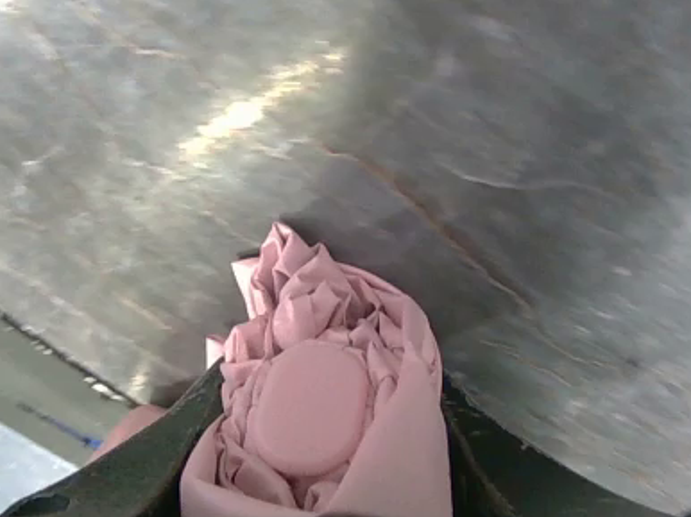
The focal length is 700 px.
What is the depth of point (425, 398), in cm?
10.2
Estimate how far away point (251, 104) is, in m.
0.10
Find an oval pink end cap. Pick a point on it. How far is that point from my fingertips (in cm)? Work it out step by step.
Where the fingertips would meet: pixel (330, 377), depth: about 14.9 cm
Oval pink end cap: pixel (307, 417), depth: about 10.1 cm
Ahead = object depth - fingertip depth = 10.1 - 14.9 = -4.8 cm
Right of the fingertips: about -0.3 cm
Down from the fingertips: about 0.0 cm
Distance = sqrt(ahead^2 + right^2 + down^2) = sqrt((-4.8)^2 + (-0.3)^2 + 0.0^2) = 4.8 cm
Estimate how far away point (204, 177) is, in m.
0.12
